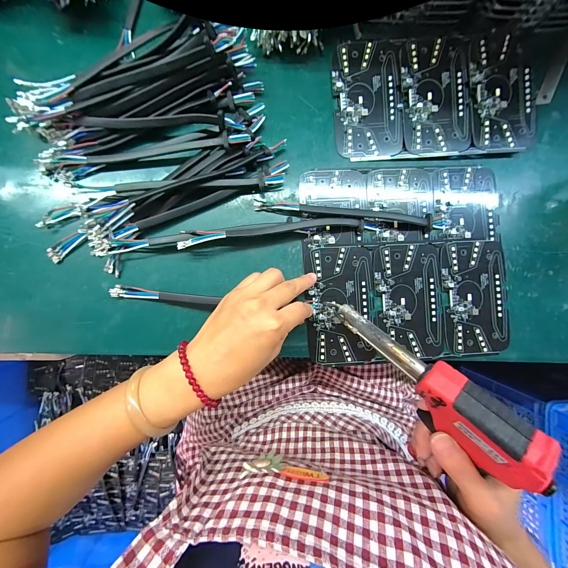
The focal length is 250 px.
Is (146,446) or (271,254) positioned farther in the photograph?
(146,446)

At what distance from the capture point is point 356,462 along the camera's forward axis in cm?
25.1

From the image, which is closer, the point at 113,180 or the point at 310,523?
the point at 310,523

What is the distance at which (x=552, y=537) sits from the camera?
615 mm

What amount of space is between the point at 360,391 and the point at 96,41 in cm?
54.3

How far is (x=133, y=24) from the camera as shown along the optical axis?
0.282 metres

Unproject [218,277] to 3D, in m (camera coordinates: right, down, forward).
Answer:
(-0.072, -0.007, 0.276)

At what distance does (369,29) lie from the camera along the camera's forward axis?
290 mm

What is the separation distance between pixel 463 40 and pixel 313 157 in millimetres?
217

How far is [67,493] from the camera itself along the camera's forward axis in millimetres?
204

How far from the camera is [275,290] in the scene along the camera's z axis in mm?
226

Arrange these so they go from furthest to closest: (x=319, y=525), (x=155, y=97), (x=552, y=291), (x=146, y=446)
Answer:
(x=146, y=446) → (x=552, y=291) → (x=155, y=97) → (x=319, y=525)

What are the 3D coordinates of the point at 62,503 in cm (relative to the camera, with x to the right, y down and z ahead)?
(-18.1, 17.9, 20.4)

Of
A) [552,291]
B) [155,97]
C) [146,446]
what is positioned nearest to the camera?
[155,97]

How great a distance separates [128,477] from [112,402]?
755 mm

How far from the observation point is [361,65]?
28.9 centimetres

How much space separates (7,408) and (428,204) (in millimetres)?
1050

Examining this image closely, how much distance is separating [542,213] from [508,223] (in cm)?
5.0

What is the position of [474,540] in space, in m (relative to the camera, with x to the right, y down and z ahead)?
(0.131, 0.177, 0.173)

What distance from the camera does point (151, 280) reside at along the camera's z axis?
272 mm

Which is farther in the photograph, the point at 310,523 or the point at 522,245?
the point at 522,245

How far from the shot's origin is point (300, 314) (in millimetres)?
226

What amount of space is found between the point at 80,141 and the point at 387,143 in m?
0.340
